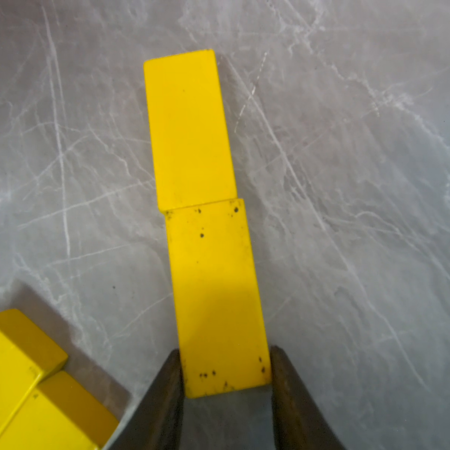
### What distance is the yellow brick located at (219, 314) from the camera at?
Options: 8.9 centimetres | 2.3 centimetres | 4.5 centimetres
8.9 centimetres

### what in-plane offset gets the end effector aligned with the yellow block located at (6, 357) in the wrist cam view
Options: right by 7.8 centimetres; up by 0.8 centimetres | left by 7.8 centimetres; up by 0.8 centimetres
left by 7.8 centimetres; up by 0.8 centimetres

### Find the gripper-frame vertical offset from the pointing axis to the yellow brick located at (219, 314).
Up by 2.0 centimetres

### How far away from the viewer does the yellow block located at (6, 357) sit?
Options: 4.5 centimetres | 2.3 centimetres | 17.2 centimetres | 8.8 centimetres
8.8 centimetres

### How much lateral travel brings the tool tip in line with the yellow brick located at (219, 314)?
Left by 0.4 centimetres

